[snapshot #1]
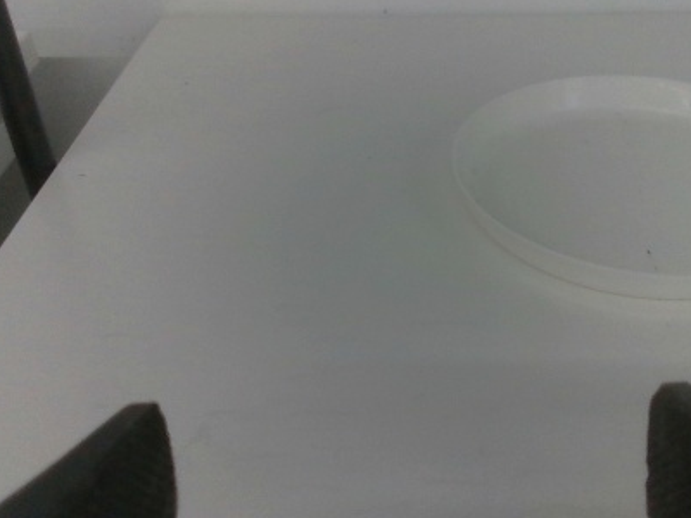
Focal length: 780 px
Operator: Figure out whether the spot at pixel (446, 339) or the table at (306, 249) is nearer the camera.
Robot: the spot at pixel (446, 339)
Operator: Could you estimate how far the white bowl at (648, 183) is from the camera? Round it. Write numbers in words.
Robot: fifteen inches
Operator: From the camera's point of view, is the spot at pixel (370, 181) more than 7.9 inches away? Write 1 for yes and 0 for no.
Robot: 1
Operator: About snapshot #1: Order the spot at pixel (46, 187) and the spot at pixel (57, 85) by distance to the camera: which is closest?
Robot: the spot at pixel (46, 187)
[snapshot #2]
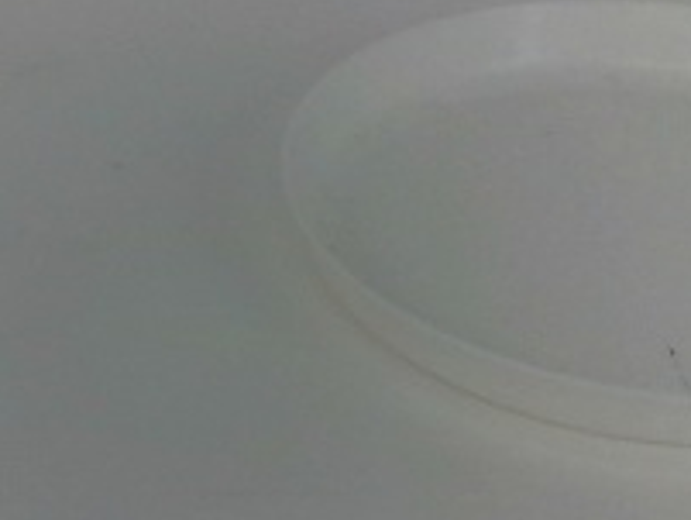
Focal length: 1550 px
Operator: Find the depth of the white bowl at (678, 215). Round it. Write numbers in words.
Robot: sixteen inches
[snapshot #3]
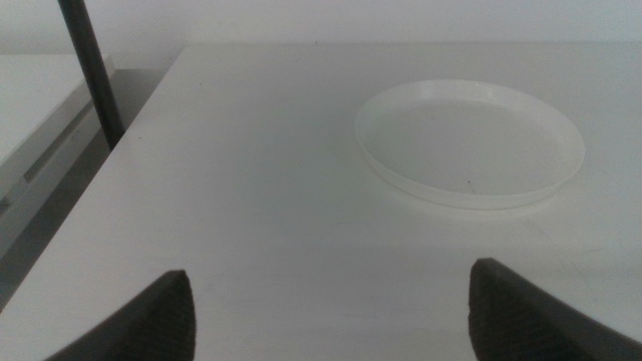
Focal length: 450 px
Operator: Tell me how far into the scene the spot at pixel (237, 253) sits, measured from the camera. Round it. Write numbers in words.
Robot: twelve inches
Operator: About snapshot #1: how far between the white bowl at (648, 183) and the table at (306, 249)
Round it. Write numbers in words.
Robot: seven inches
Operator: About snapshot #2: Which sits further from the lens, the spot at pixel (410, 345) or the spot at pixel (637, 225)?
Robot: the spot at pixel (637, 225)
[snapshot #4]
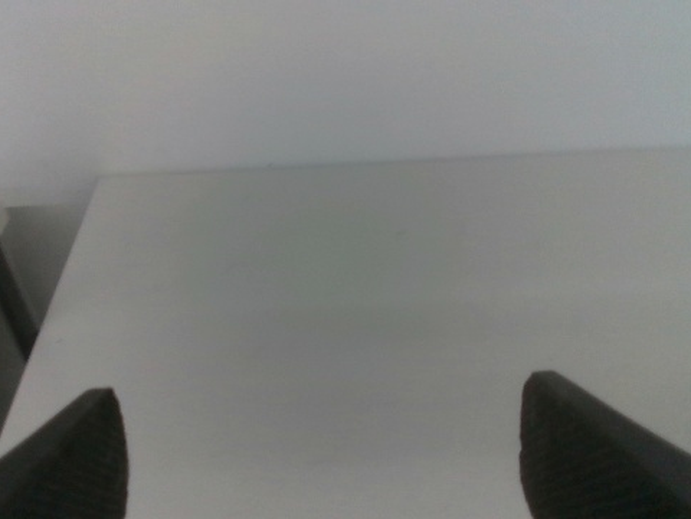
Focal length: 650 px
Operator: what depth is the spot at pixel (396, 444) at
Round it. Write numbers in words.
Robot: sixteen inches
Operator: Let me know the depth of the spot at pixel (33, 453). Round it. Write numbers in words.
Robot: four inches
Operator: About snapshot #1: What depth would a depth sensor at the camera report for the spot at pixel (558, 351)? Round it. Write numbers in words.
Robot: twelve inches
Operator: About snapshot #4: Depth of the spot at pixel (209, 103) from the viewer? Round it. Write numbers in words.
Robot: twenty-three inches
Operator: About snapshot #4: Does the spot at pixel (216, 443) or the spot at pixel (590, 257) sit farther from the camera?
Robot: the spot at pixel (590, 257)
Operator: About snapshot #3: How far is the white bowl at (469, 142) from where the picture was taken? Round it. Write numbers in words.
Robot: sixteen inches
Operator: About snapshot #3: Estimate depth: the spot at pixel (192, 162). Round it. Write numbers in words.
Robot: fifteen inches
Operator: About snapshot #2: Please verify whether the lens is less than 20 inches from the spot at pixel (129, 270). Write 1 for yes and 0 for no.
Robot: 1
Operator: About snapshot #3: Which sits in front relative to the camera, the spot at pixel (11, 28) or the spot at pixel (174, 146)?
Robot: the spot at pixel (174, 146)
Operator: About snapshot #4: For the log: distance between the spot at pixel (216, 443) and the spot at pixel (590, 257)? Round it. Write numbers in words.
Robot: thirteen inches
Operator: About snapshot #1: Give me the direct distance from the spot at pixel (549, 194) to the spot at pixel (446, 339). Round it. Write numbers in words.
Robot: four inches
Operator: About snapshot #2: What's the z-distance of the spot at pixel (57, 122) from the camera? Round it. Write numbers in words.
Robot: seventeen inches
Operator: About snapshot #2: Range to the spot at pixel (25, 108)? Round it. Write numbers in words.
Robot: eighteen inches
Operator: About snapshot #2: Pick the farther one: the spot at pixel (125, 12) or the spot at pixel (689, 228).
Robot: the spot at pixel (125, 12)
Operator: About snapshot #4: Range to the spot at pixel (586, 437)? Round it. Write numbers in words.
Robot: four inches
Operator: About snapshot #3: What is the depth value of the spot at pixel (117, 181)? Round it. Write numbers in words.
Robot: fifteen inches
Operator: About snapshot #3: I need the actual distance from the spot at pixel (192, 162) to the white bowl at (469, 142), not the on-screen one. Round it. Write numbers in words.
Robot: nine inches
